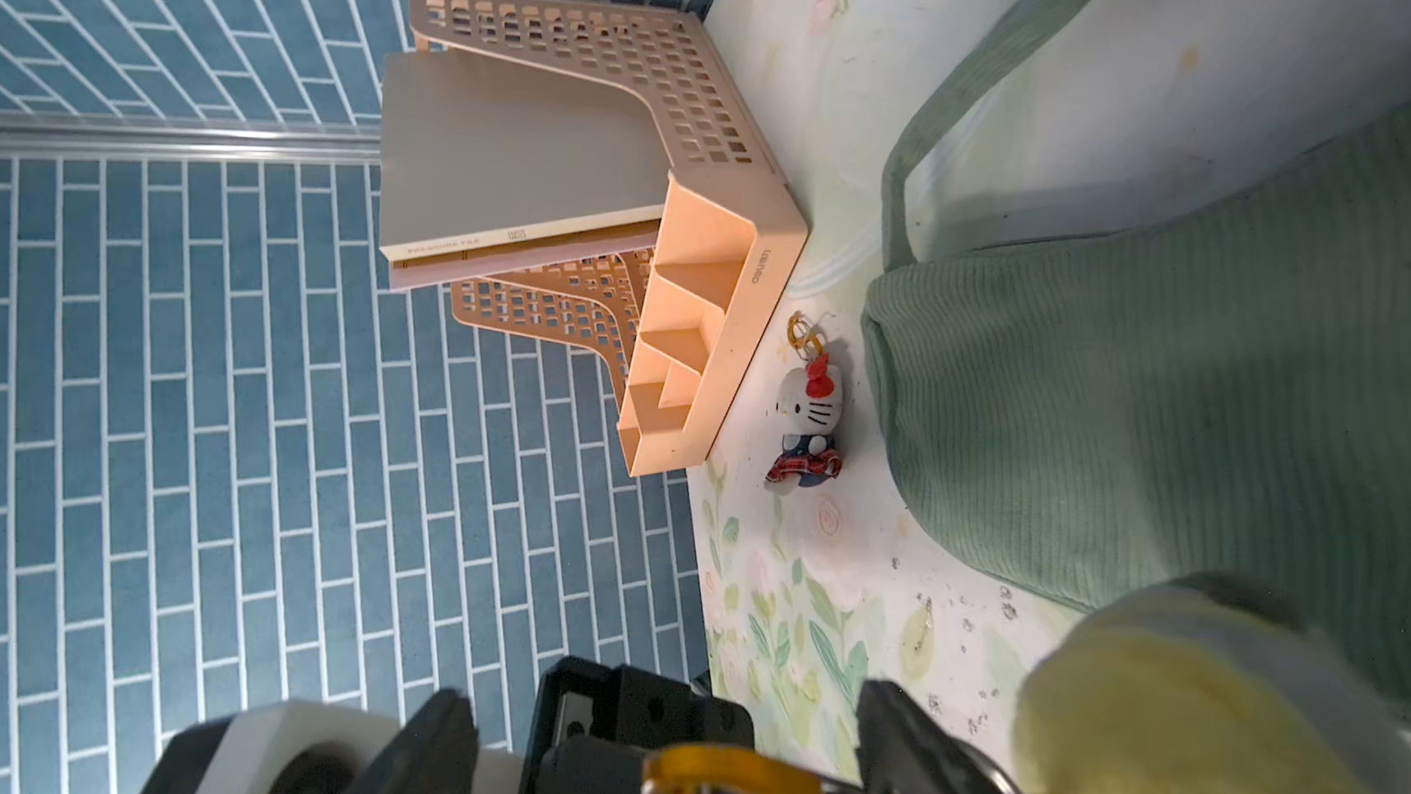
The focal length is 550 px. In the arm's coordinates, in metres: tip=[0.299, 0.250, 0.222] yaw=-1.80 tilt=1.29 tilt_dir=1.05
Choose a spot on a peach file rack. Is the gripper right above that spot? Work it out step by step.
Peach file rack: pixel (719, 257)
Spot straight below the gripper: (1384, 548)
Gap right in the image ≈ -0.362 m
Gap up in the image ≈ 0.084 m
Image right, in the arm's axes = (cos(yaw), sin(yaw)) = (cos(-1.80), sin(-1.80)) = (-0.227, -0.974)
Image up, in the arm's axes = (-sin(yaw), cos(yaw)) = (0.974, -0.227)
Move = gap right × image right + gap up × image up = -0.362 × (-0.227, -0.974) + 0.084 × (0.974, -0.227) = (0.164, 0.334) m
Target = tip + move = (0.299, 0.250) + (0.164, 0.334) = (0.463, 0.584) m
Distance to move = √(0.164² + 0.334²) = 0.372 m
Lined up (within 0.02 m)? 0.372 ≥ 0.02, so no
